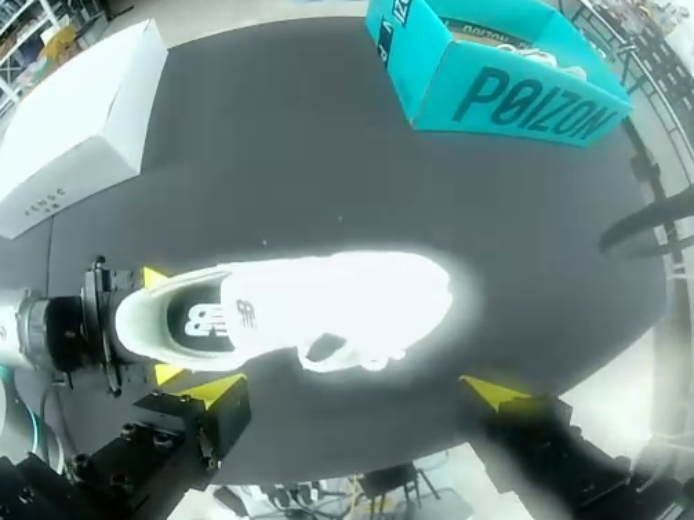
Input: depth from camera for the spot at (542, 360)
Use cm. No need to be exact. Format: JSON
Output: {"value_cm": 30}
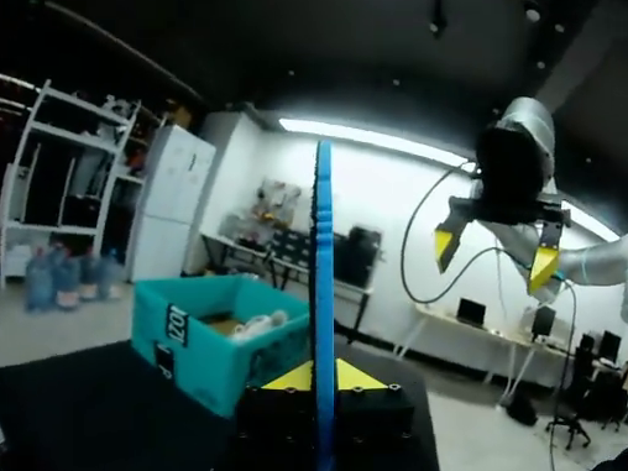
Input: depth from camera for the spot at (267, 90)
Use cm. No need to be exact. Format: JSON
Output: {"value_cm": 342}
